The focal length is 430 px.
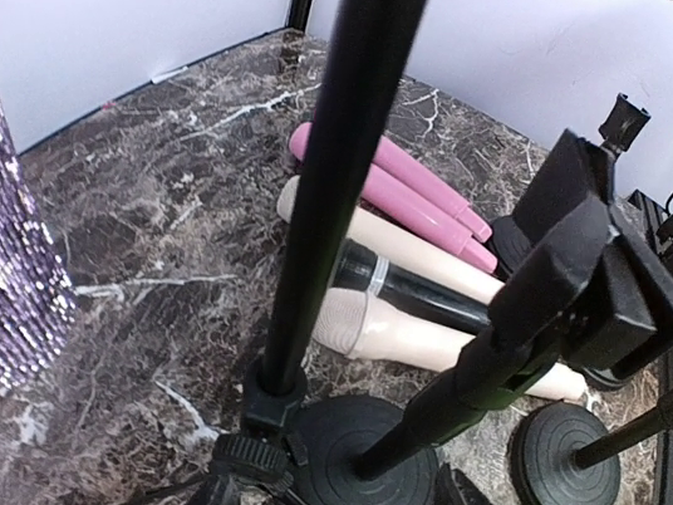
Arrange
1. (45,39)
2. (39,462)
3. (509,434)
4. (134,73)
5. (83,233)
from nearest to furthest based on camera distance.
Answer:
1. (39,462)
2. (509,434)
3. (83,233)
4. (45,39)
5. (134,73)

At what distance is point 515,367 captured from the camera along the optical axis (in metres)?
0.11

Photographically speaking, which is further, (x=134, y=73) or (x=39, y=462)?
(x=134, y=73)

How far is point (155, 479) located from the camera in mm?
218

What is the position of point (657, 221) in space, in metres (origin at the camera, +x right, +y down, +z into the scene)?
(0.553, -0.057, 0.600)

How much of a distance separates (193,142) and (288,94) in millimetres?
169

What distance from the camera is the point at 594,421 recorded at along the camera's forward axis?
297mm

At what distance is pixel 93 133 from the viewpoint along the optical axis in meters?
0.41

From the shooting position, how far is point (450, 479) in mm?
81

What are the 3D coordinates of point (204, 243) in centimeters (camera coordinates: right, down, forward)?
(-11.0, -0.8, 34.7)

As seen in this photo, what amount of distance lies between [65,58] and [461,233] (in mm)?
463

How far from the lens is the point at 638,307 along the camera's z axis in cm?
7.9

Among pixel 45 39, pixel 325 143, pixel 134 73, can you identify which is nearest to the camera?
pixel 325 143

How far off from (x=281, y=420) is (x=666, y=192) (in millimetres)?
829

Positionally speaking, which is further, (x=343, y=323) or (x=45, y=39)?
(x=45, y=39)

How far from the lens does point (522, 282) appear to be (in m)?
0.09

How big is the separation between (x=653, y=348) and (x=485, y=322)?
24.8 centimetres

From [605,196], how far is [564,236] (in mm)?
34

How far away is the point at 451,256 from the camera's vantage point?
1.178 feet

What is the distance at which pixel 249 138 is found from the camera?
45.6 centimetres

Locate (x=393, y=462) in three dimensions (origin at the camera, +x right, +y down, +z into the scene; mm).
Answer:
(29, 104, 195)

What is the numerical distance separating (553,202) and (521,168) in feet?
1.66

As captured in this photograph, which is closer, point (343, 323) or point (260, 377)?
point (260, 377)
